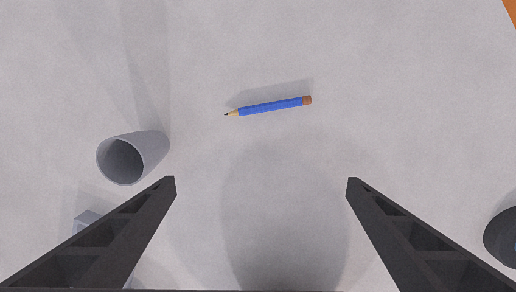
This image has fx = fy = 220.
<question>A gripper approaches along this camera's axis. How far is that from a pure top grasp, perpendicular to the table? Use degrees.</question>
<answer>17°</answer>
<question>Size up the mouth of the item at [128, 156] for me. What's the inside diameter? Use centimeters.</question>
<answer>5.2 centimeters</answer>
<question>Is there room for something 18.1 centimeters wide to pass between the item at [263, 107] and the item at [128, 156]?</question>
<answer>no</answer>
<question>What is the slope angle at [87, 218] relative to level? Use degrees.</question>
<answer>90°</answer>
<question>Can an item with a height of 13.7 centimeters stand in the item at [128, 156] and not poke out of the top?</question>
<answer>no</answer>
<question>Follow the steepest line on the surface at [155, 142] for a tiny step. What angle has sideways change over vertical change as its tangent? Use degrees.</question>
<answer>7°</answer>
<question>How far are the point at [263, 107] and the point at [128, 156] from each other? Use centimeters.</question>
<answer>18.2 centimeters</answer>
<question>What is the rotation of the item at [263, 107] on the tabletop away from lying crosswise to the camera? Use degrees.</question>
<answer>11°</answer>
